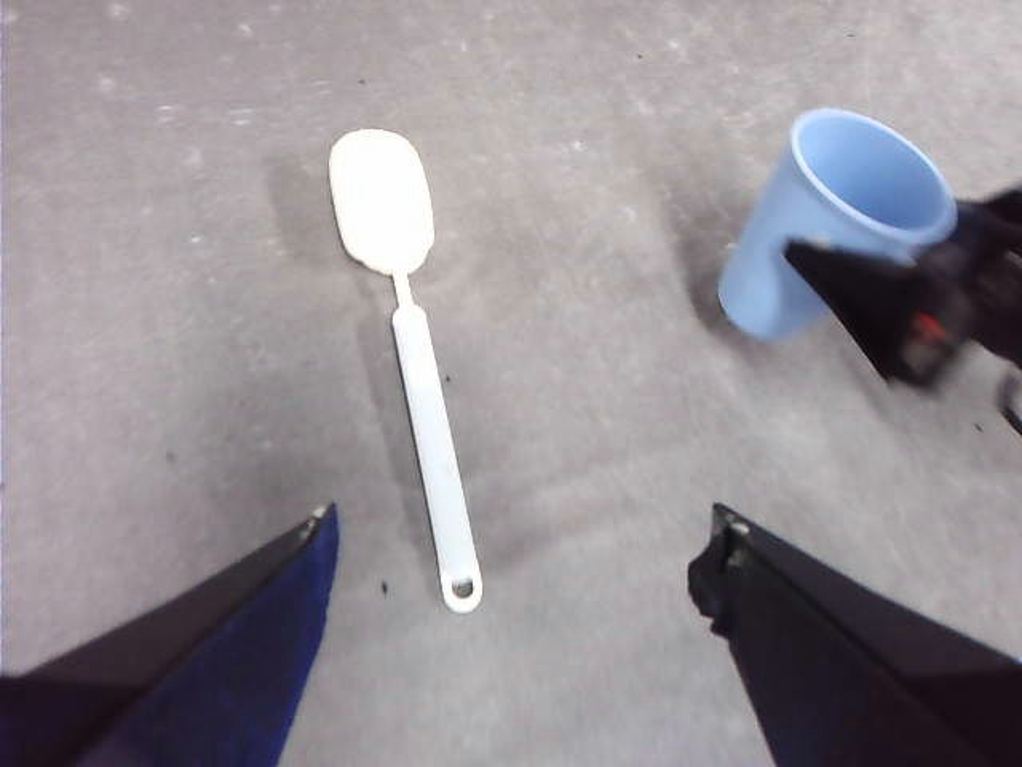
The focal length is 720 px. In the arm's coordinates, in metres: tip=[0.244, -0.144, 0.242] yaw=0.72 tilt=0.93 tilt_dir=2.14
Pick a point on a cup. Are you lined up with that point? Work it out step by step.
Cup: at (831, 216)
Spot straight below the gripper: (421, 717)
Offset right in the picture: about 0.168 m
Offset up in the picture: about 0.202 m
Picture right, in the arm's axes = (cos(yaw), sin(yaw)) = (cos(0.72), sin(0.72)) = (0.752, 0.659)
Picture up, in the arm's axes = (-sin(yaw), cos(yaw)) = (-0.659, 0.752)
Move = offset right * picture right + offset up * picture up = 0.168 * (0.752, 0.659) + 0.202 * (-0.659, 0.752) = (-0.007, 0.263) m
New position = tip + move = (0.244, -0.144) + (-0.007, 0.263) = (0.237, 0.119) m
Length of the move = sqrt((-0.007)^2 + 0.263^2) = 0.263 m
Lined up (within 0.02 m)? 0.263 >= 0.02, so no
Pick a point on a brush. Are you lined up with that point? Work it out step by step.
Brush: at (419, 385)
Spot straight below the gripper: (421, 717)
Offset right in the picture: about -0.014 m
Offset up in the picture: about 0.156 m
Picture right, in the arm's axes = (cos(yaw), sin(yaw)) = (cos(0.72), sin(0.72)) = (0.752, 0.659)
Picture up, in the arm's axes = (-sin(yaw), cos(yaw)) = (-0.659, 0.752)
Move = offset right * picture right + offset up * picture up = -0.014 * (0.752, 0.659) + 0.156 * (-0.659, 0.752) = (-0.113, 0.108) m
New position = tip + move = (0.244, -0.144) + (-0.113, 0.108) = (0.131, -0.036) m
Length of the move = sqrt((-0.113)^2 + 0.108^2) = 0.156 m
Lined up (within 0.02 m)? 0.156 >= 0.02, so no
